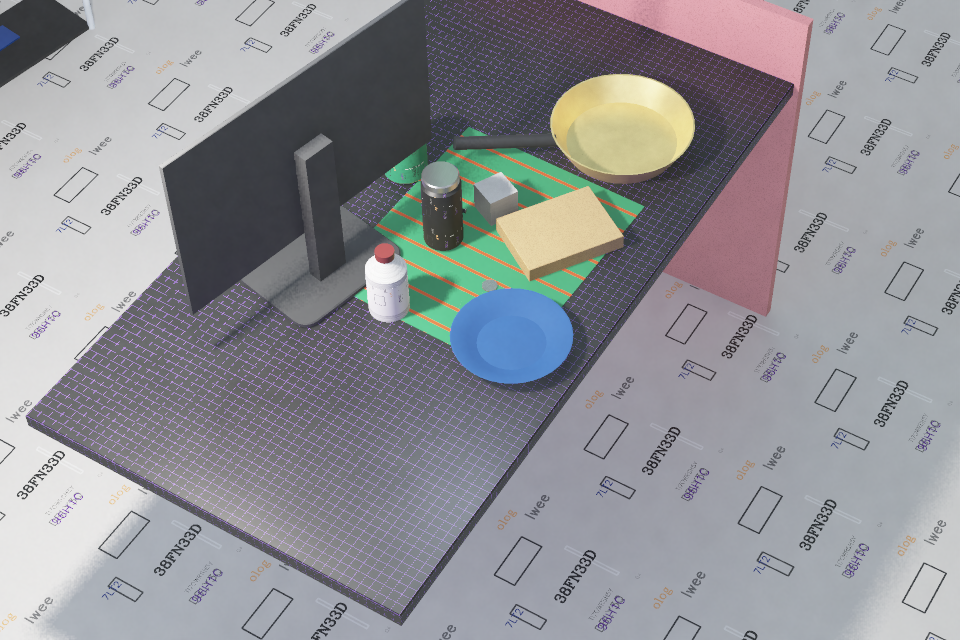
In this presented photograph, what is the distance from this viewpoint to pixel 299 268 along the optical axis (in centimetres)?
304.7

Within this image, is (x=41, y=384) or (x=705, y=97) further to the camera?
(x=41, y=384)

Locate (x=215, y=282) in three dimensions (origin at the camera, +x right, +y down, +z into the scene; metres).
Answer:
(-0.394, -0.056, 2.865)

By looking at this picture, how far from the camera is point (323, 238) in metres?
2.968

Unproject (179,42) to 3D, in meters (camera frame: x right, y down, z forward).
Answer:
(-0.677, -0.625, 4.333)

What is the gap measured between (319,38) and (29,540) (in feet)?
4.639

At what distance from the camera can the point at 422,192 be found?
2.992 metres

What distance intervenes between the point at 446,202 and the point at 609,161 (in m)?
0.349

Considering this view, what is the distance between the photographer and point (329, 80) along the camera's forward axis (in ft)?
9.200

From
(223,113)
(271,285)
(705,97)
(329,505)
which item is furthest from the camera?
(223,113)

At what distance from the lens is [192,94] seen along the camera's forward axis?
13.855ft

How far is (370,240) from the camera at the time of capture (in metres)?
3.082

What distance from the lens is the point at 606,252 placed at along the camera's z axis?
3.065 metres

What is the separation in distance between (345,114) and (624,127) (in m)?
0.576

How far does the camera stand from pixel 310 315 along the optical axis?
9.789 feet

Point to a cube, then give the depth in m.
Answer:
(495, 197), 3.079 m

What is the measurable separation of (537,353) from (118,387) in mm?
638

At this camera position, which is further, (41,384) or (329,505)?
(41,384)

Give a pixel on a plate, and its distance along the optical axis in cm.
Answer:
(511, 335), 295.7 cm
